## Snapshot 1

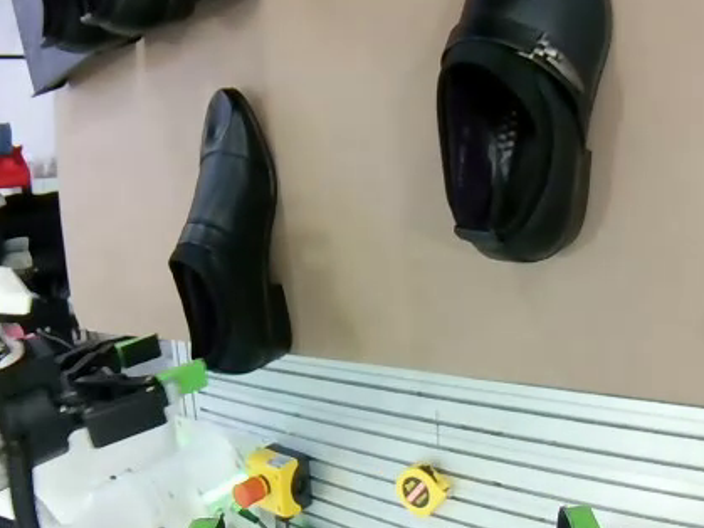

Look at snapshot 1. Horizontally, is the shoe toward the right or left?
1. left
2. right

1

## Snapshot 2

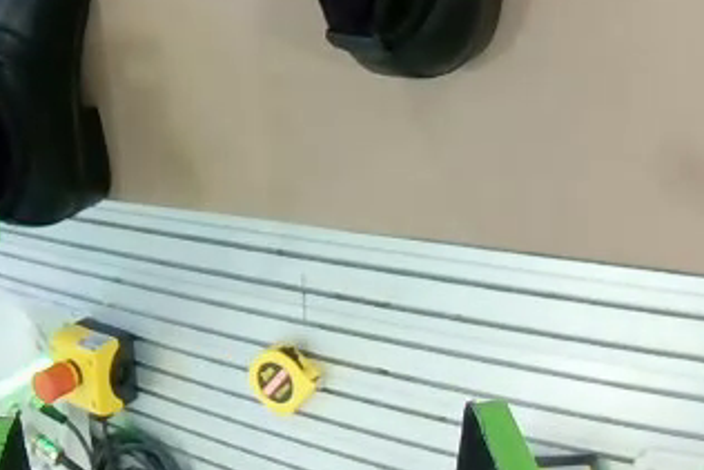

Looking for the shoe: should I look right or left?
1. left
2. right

1

